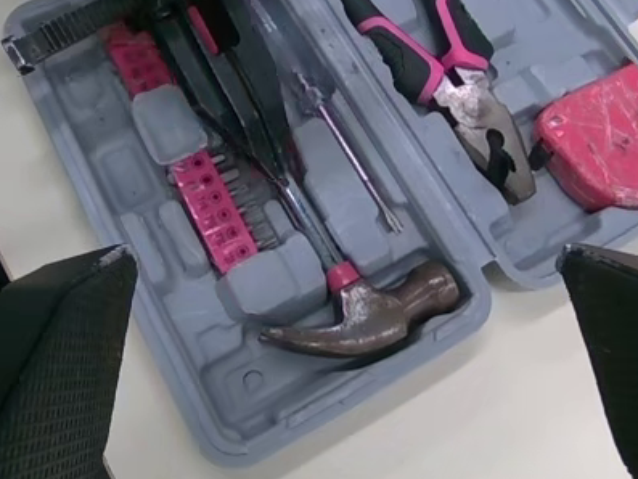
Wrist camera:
Figure out whether the spot at pixel [598, 29] or the spot at pixel [188, 29] is nearer the camera. Of the spot at pixel [188, 29] and the spot at pixel [598, 29], the lower depth value goes to the spot at pixel [188, 29].
the camera and the spot at pixel [328, 150] less than 40 centimeters apart? Yep
How much distance separates the camera from the spot at pixel [119, 200]? I need it in centimeters. The z-distance from the camera to the spot at pixel [119, 200] is 23.9 centimeters.
I want to know how far the spot at pixel [119, 200] is from the spot at pixel [188, 29]. I need it in centimeters. Measured point to point, the spot at pixel [119, 200] and the spot at pixel [188, 29] are 7.0 centimeters apart.
Work out how far the spot at pixel [540, 142] is from the spot at pixel [421, 423]. I need it in centimeters. The vector from the spot at pixel [540, 142] to the spot at pixel [421, 423] has a length of 12.7 centimeters.
What's the camera's distance to the spot at pixel [540, 142]? I need it in centimeters. The camera is separated from the spot at pixel [540, 142] by 26.8 centimeters.
need distance the spot at pixel [598, 29] to the spot at pixel [301, 166]
I need it in centimeters. distance from the spot at pixel [598, 29] to the spot at pixel [301, 166] is roughly 15.8 centimeters
